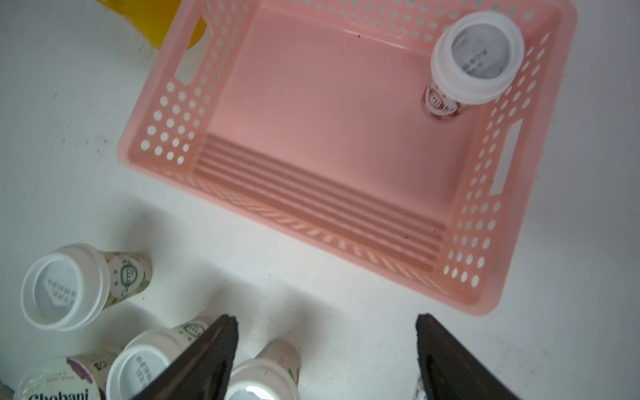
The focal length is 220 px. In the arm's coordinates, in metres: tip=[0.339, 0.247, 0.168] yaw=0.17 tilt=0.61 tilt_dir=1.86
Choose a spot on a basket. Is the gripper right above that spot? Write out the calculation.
Basket: pixel (296, 134)
Where the gripper would land: (332, 268)
Error right in the image ≈ -0.045 m
Error up in the image ≈ 0.151 m
Image right, in the arm's axes = (cos(yaw), sin(yaw)) = (cos(0.17), sin(0.17)) = (0.986, 0.169)
Image up, in the arm's axes = (-sin(yaw), cos(yaw)) = (-0.169, 0.986)
Move = error right · image right + error up · image up = -0.045 · (0.986, 0.169) + 0.151 · (-0.169, 0.986) = (-0.070, 0.141) m
Goal = tip + move = (0.339, 0.247) + (-0.070, 0.141) = (0.269, 0.388) m
Distance to move = √((-0.070)² + 0.141²) = 0.157 m
Lined up (within 0.02 m)? 0.157 ≥ 0.02, so no
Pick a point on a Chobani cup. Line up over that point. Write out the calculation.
Chobani cup: pixel (78, 279)
Where the gripper would land: (332, 268)
Error right in the image ≈ -0.227 m
Error up in the image ≈ -0.003 m
Image right, in the arm's axes = (cos(yaw), sin(yaw)) = (cos(0.17), sin(0.17)) = (0.986, 0.169)
Image up, in the arm's axes = (-sin(yaw), cos(yaw)) = (-0.169, 0.986)
Move = error right · image right + error up · image up = -0.227 · (0.986, 0.169) + (-0.003) · (-0.169, 0.986) = (-0.223, -0.041) m
Goal = tip + move = (0.339, 0.247) + (-0.223, -0.041) = (0.116, 0.206) m
Distance to move = √((-0.223)² + (-0.041)²) = 0.227 m
Lined up before moving (within 0.02 m)? 0.227 ≥ 0.02, so no
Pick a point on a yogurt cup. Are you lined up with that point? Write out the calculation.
Yogurt cup: pixel (265, 377)
Where the gripper would land: (332, 268)
Error right in the image ≈ -0.054 m
Error up in the image ≈ -0.072 m
Image right, in the arm's axes = (cos(yaw), sin(yaw)) = (cos(0.17), sin(0.17)) = (0.986, 0.169)
Image up, in the arm's axes = (-sin(yaw), cos(yaw)) = (-0.169, 0.986)
Move = error right · image right + error up · image up = -0.054 · (0.986, 0.169) + (-0.072) · (-0.169, 0.986) = (-0.041, -0.080) m
Goal = tip + move = (0.339, 0.247) + (-0.041, -0.080) = (0.298, 0.167) m
Distance to move = √((-0.041)² + (-0.080)²) = 0.090 m
Lined up (within 0.02 m)? 0.090 ≥ 0.02, so no
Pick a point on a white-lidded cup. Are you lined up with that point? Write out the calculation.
White-lidded cup: pixel (478, 50)
Where the gripper would land: (332, 268)
Error right in the image ≈ 0.130 m
Error up in the image ≈ 0.186 m
Image right, in the arm's axes = (cos(yaw), sin(yaw)) = (cos(0.17), sin(0.17)) = (0.986, 0.169)
Image up, in the arm's axes = (-sin(yaw), cos(yaw)) = (-0.169, 0.986)
Move = error right · image right + error up · image up = 0.130 · (0.986, 0.169) + 0.186 · (-0.169, 0.986) = (0.097, 0.205) m
Goal = tip + move = (0.339, 0.247) + (0.097, 0.205) = (0.436, 0.452) m
Distance to move = √(0.097² + 0.205²) = 0.227 m
Lined up (within 0.02 m)? 0.227 ≥ 0.02, so no
